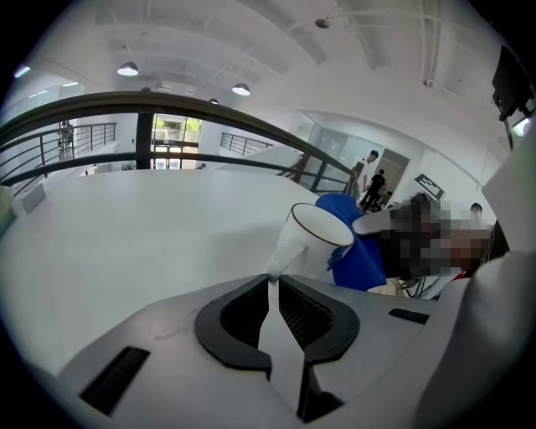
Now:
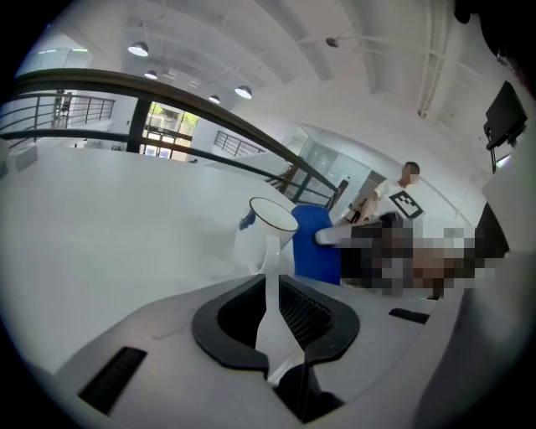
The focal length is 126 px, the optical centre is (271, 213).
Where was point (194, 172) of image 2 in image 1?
[210, 178]
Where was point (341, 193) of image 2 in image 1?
[357, 176]
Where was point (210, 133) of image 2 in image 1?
[215, 136]
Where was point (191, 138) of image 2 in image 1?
[197, 145]
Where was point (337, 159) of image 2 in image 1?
[347, 141]
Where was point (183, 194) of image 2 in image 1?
[204, 204]
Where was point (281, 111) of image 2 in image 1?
[282, 102]
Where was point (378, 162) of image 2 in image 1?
[390, 139]
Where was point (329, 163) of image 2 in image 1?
[340, 147]
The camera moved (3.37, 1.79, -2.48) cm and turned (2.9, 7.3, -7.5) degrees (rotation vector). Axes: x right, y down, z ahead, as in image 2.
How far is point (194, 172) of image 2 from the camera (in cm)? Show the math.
Match in image 1: (210, 178)
Lens distortion: too large to triangulate
Depth by eye ≈ 41.5 cm
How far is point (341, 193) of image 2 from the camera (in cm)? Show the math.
Match in image 1: (357, 176)
Lens distortion: too large to triangulate
Depth by eye ≈ 278.6 cm
